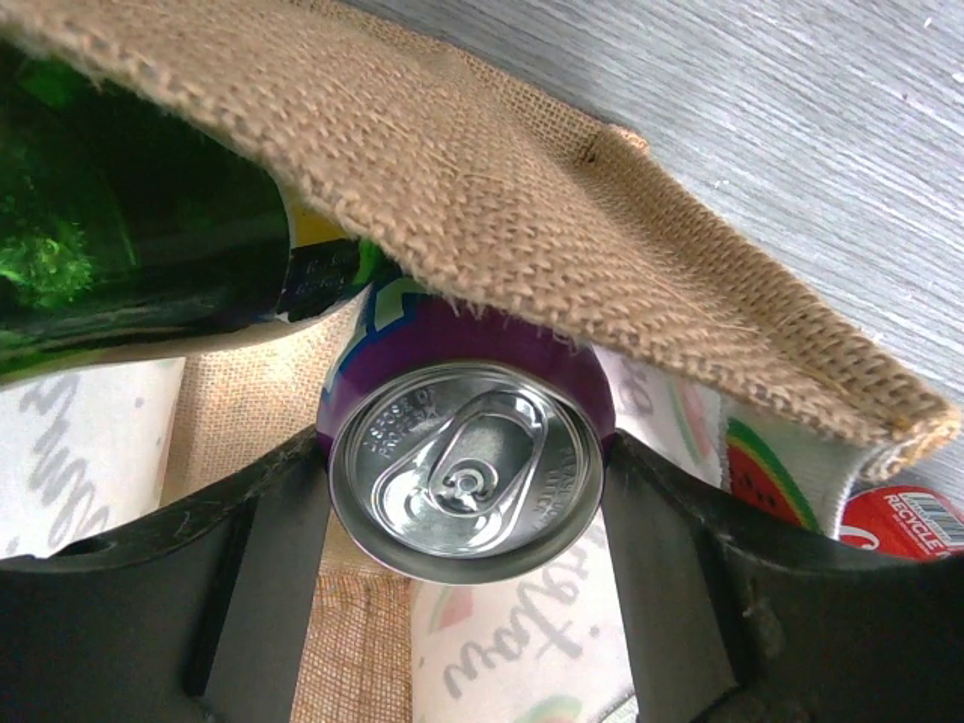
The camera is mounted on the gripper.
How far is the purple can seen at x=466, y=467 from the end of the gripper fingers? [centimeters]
3.4 cm
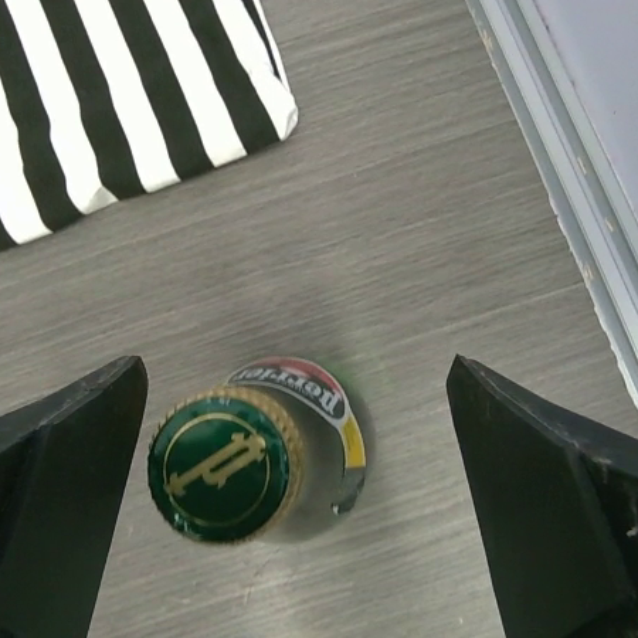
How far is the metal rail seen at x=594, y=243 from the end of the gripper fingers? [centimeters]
21.4 cm
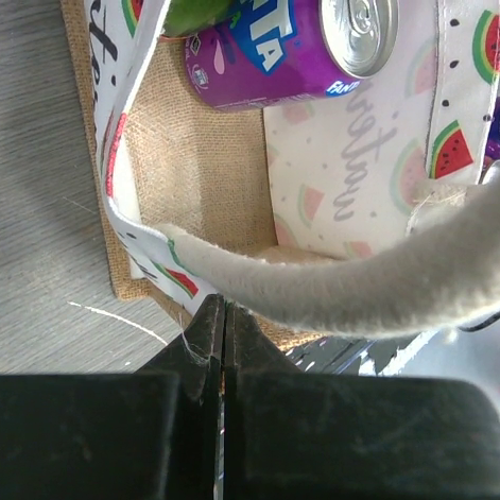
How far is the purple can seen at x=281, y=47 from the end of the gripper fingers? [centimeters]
12.4 cm
